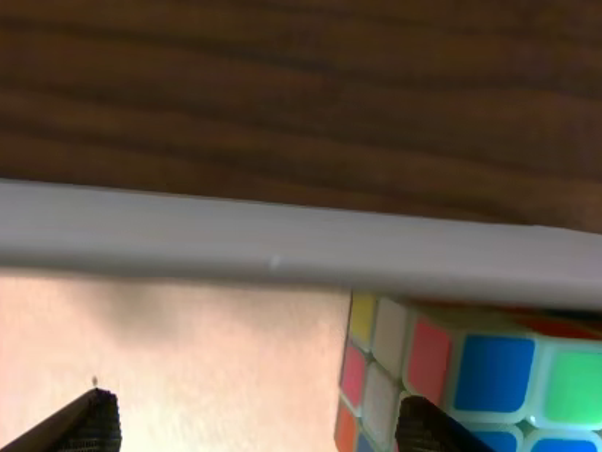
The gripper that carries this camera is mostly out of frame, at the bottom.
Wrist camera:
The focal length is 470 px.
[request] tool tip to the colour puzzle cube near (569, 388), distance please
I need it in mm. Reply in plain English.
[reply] The colour puzzle cube is located 63 millimeters from the end effector's fingertips.
